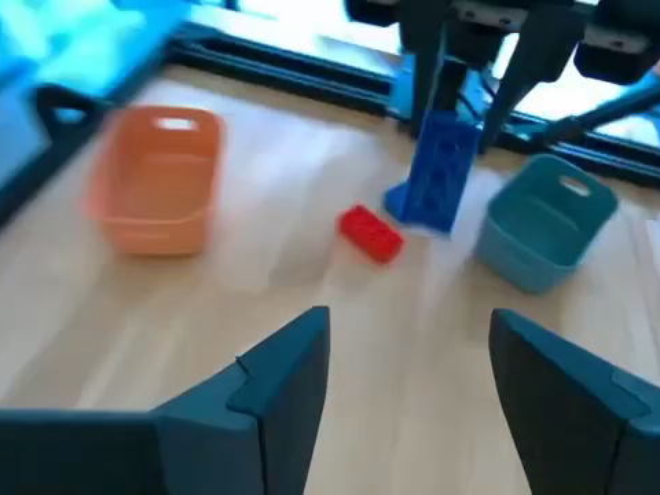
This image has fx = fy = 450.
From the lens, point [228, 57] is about 62.5cm away.
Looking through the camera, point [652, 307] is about 43.7cm away.
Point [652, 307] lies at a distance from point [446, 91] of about 33.8cm.
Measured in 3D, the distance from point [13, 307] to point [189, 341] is 14.4cm.
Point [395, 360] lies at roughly 37.7cm from the camera.
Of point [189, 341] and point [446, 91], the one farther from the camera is point [446, 91].
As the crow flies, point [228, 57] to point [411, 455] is 55.0cm.
